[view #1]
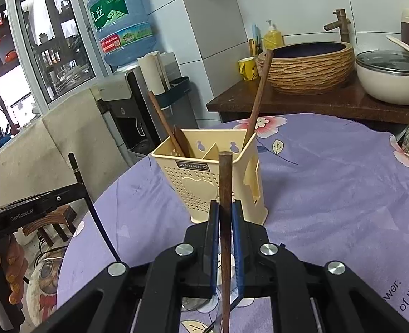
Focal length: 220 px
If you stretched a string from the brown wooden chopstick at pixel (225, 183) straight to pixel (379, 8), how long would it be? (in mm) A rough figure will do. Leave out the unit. 1081
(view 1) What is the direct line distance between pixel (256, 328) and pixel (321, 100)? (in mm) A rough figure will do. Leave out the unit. 663
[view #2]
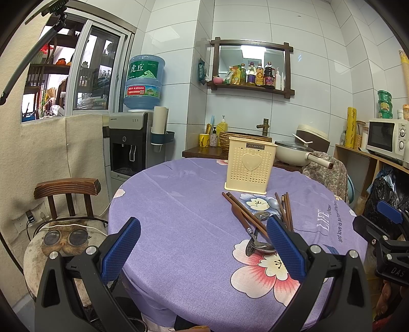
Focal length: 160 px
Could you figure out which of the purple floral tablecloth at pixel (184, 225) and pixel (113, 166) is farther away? pixel (113, 166)
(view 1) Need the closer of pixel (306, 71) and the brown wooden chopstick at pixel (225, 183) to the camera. brown wooden chopstick at pixel (225, 183)
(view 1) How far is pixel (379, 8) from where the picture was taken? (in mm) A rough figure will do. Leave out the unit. 526
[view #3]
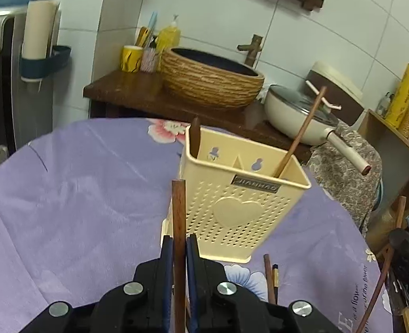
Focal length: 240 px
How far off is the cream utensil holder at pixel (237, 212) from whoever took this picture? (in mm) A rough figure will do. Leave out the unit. 267
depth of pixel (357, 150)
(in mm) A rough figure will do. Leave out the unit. 751
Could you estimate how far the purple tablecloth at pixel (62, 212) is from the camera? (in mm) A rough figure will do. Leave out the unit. 296
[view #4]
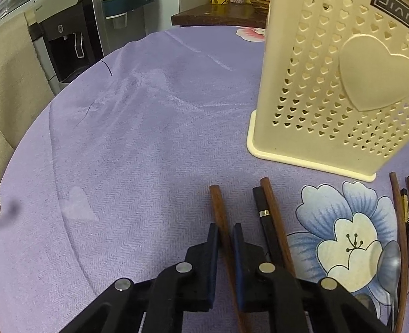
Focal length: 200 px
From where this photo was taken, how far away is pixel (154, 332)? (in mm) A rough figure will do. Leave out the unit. 42
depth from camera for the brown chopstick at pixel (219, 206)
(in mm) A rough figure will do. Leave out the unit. 134
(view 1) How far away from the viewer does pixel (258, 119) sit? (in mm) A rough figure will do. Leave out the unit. 628
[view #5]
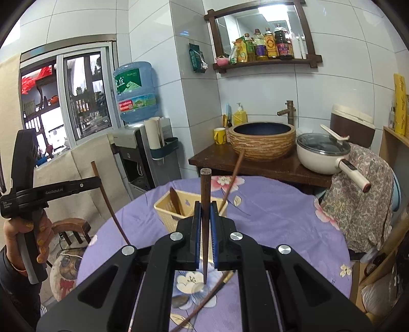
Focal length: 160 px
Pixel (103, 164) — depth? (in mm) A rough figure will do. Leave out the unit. 969
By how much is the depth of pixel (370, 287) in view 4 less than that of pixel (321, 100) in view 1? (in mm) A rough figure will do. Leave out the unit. 531
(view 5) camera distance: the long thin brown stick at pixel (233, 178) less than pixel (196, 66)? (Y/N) Y.
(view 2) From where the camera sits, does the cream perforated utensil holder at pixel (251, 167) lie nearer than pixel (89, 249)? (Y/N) N.
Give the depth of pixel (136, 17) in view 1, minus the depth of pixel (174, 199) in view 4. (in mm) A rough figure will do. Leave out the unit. 624
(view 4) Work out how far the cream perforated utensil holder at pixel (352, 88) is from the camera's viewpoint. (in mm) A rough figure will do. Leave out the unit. 86
